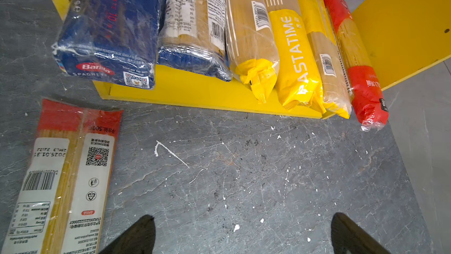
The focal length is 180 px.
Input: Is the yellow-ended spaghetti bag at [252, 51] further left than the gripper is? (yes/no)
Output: no
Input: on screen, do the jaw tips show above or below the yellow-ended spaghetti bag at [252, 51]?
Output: below
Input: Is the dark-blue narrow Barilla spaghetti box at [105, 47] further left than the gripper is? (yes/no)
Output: yes
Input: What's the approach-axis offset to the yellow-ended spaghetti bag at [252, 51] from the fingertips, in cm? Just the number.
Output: 15.8
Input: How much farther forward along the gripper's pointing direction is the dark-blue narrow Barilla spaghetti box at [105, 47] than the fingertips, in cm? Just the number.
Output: 9.1
